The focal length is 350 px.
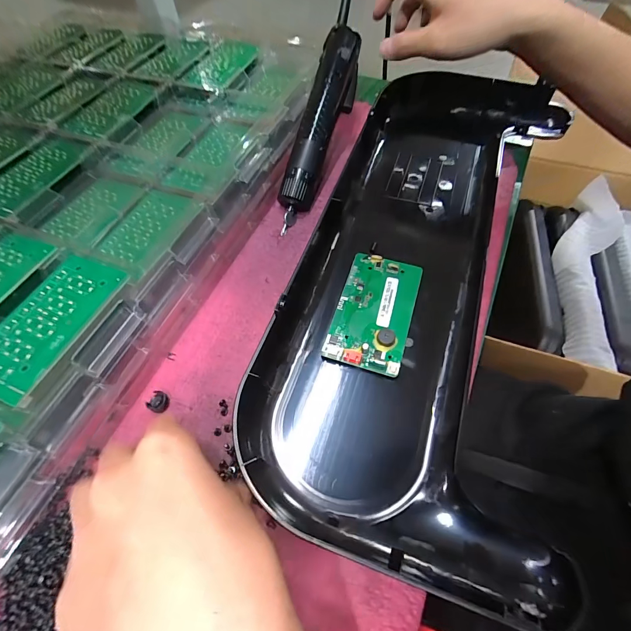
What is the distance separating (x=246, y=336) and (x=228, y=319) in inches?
0.92

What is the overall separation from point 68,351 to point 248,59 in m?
0.41

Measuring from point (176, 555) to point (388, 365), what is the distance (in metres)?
0.18

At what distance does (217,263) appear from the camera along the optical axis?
320 mm

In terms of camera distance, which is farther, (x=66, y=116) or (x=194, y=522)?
(x=66, y=116)

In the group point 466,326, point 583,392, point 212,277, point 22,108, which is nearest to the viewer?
point 466,326

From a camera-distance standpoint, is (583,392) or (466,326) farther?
(583,392)

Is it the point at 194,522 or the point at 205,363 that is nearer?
the point at 194,522

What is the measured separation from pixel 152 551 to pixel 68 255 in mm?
241

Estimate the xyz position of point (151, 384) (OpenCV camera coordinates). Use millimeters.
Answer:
(-127, 54, 272)

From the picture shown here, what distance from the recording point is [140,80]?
411 millimetres

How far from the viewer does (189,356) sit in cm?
28.4

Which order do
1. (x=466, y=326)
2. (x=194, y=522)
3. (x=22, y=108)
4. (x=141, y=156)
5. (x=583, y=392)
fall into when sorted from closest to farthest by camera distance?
(x=194, y=522)
(x=466, y=326)
(x=141, y=156)
(x=22, y=108)
(x=583, y=392)

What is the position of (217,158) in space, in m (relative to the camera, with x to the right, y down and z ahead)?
(-0.097, -0.156, 0.348)

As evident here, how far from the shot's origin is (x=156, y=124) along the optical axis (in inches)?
15.15

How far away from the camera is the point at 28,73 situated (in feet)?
1.43

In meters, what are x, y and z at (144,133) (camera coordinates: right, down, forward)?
(-0.183, -0.194, 0.375)

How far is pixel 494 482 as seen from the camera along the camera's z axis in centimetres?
39.5

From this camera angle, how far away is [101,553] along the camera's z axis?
12.5 centimetres

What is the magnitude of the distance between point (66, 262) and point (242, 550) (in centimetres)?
25.2

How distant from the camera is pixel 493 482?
0.40 metres

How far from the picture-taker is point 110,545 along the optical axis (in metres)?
0.12

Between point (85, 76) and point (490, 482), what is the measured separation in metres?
0.67
